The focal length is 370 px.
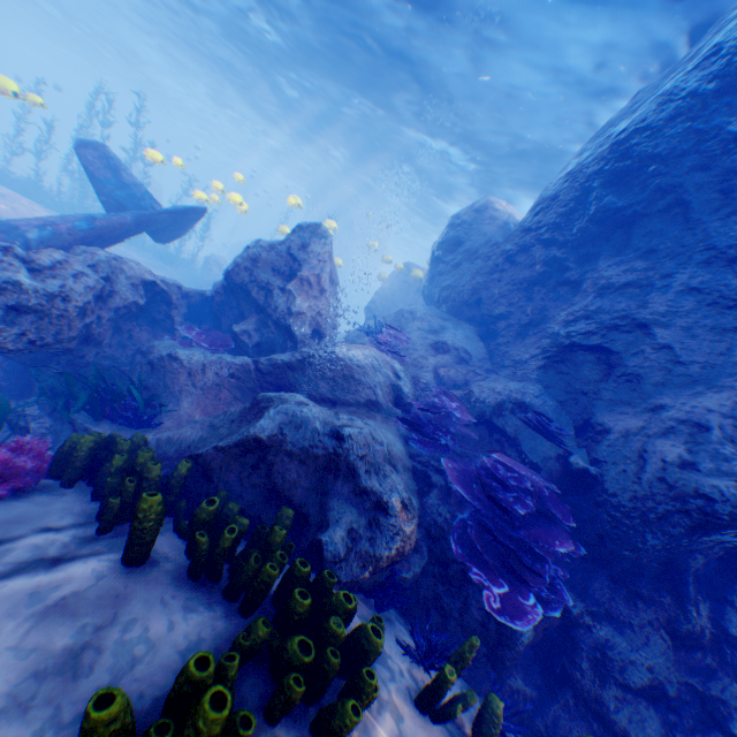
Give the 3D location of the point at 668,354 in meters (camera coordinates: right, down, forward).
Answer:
(4.58, -0.22, 5.63)

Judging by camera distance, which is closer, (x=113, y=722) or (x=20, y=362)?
(x=113, y=722)

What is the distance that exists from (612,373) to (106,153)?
13274mm

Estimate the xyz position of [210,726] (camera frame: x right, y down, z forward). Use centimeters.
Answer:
(-76, 172, 178)

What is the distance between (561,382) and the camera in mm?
6801

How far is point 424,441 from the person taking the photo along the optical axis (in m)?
6.37

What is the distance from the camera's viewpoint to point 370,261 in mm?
41781

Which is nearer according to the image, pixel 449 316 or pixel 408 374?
pixel 408 374

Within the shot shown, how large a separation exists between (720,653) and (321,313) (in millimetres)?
7886

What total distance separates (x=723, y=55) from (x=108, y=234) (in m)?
12.1

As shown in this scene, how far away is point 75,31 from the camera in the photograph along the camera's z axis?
34.2 meters

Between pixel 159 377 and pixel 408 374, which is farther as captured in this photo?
pixel 408 374

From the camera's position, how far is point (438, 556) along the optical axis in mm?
4785

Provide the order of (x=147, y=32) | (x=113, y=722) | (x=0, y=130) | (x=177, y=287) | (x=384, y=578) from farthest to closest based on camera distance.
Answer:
1. (x=0, y=130)
2. (x=147, y=32)
3. (x=177, y=287)
4. (x=384, y=578)
5. (x=113, y=722)

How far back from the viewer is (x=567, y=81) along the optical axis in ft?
37.0

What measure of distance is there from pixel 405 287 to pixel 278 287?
9546mm

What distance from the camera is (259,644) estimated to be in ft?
8.15

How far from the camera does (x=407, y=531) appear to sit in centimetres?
416

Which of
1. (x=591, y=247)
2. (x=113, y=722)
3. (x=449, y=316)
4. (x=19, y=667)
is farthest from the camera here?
(x=449, y=316)

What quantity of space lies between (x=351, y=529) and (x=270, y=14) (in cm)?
2108

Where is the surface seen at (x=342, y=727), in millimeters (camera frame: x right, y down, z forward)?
(-160, 2211, 2271)

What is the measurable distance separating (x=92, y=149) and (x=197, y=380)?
26.1 ft

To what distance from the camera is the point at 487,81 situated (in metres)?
13.0
